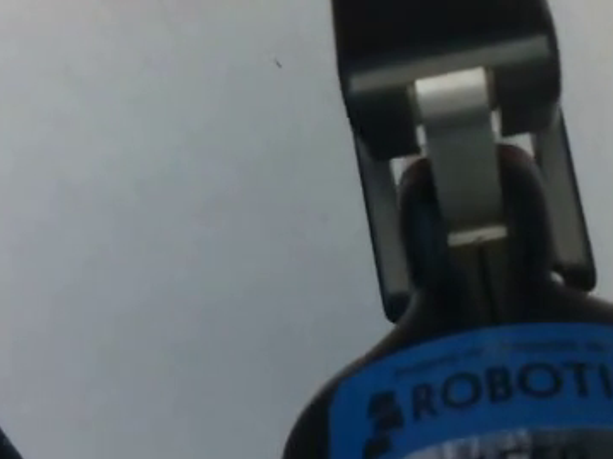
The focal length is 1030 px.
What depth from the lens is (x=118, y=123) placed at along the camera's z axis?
21.60 inches

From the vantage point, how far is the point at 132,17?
513mm

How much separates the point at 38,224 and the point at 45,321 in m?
0.071

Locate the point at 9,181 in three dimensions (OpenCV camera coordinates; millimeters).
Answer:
(-166, -27, 583)

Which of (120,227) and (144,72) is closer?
(144,72)

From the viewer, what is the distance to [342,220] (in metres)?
0.554

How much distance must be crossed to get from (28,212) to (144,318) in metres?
0.091

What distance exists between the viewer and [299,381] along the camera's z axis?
0.620 metres

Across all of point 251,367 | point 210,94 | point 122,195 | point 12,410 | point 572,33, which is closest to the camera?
point 572,33

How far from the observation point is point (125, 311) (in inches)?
24.32

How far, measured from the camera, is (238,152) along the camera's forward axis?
544 millimetres

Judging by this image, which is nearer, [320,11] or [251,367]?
[320,11]

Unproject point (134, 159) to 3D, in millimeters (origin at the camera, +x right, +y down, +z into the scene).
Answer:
(-93, -38, 559)

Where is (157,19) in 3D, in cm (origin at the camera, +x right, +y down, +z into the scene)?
(-7.4, -10.4, 51.1)

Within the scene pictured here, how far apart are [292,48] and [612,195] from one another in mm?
174

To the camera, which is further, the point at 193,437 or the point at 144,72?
the point at 193,437

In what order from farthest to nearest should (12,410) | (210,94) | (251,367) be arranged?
(12,410)
(251,367)
(210,94)

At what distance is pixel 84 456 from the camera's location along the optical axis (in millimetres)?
691

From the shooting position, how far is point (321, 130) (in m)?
0.527

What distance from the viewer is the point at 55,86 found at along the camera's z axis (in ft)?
1.784

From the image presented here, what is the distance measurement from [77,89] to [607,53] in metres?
0.267

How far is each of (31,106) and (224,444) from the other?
0.246m

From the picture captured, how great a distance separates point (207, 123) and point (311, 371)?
6.58 inches
